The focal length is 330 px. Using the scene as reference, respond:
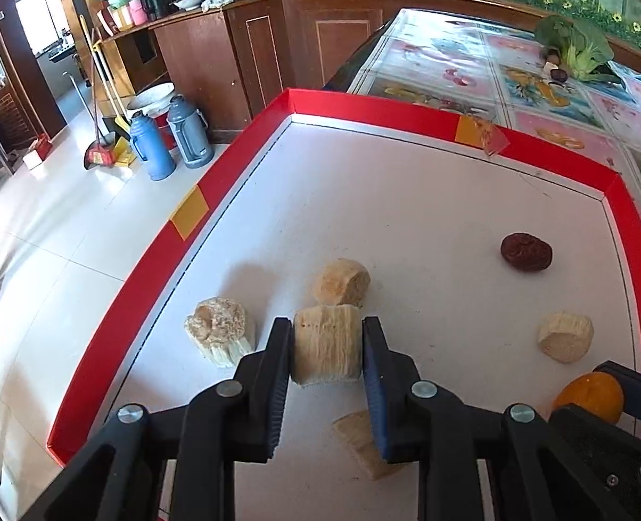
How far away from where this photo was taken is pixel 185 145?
1.340 meters

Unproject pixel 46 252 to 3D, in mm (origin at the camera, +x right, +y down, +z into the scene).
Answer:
(-1412, -22, 1246)

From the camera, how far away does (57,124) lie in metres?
2.144

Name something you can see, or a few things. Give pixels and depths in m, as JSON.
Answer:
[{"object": "pale fruit chunk", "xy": [326, 345], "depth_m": 0.100}]

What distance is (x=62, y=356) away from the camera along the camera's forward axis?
91.1 centimetres

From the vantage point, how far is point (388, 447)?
6.4 centimetres

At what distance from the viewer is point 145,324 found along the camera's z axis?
0.132 meters

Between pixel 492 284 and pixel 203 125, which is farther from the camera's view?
pixel 203 125

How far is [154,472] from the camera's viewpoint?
59 millimetres

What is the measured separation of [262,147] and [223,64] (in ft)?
4.127

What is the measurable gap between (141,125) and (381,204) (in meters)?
1.432

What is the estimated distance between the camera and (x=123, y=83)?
138.1cm

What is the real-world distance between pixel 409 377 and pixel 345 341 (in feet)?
0.083

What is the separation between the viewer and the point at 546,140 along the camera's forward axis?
0.716 feet

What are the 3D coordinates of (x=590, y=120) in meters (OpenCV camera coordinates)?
(0.291, -0.146, 0.237)

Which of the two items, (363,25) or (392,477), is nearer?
(392,477)

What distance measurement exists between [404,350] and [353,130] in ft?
0.499

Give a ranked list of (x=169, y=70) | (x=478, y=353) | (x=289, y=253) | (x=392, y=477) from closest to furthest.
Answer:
(x=392, y=477) < (x=478, y=353) < (x=289, y=253) < (x=169, y=70)
